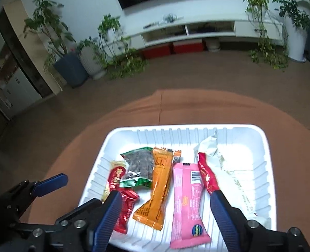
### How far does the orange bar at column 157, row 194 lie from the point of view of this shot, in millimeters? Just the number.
196

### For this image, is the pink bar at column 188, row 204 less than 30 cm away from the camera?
yes

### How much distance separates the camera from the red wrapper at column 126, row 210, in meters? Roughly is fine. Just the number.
0.21

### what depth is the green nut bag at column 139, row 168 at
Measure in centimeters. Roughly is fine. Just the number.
24

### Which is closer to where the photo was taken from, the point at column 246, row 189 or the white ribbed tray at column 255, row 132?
point at column 246, row 189

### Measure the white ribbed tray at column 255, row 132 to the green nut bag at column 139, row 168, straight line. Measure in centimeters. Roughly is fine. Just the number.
19

